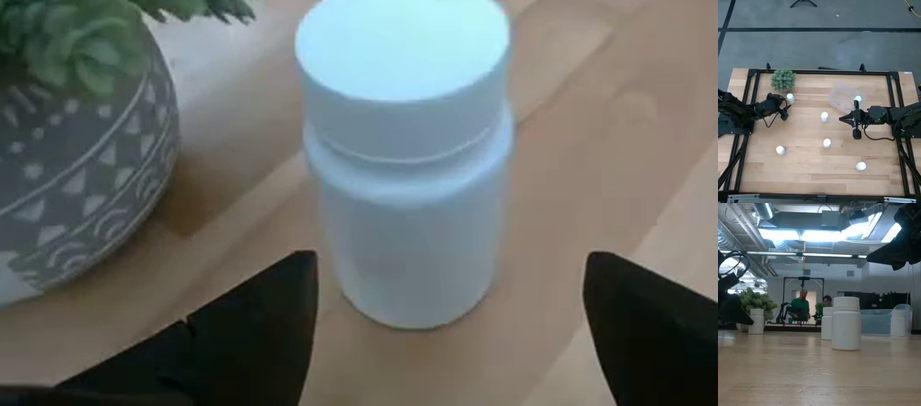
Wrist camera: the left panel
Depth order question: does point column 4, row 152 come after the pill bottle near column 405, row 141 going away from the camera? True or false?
True.

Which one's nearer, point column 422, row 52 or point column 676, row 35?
Point column 422, row 52, by the look of it.

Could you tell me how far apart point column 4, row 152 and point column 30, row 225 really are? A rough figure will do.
I get 19 millimetres.

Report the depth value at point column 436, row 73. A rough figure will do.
Roughly 88 millimetres from the viewpoint.

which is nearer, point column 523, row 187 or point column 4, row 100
Point column 4, row 100, it seems.

